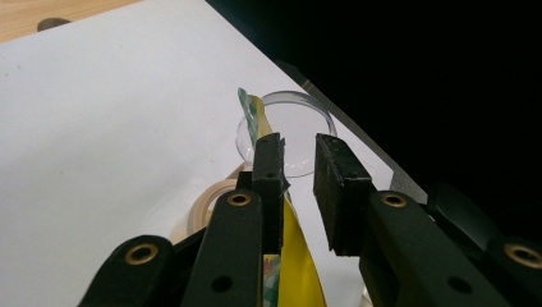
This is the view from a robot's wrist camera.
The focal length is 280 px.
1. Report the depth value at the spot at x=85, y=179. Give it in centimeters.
26.6
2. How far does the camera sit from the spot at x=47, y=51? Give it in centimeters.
30.7
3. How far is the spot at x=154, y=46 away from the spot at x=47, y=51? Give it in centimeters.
12.1
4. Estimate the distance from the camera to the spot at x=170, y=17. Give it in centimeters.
42.4
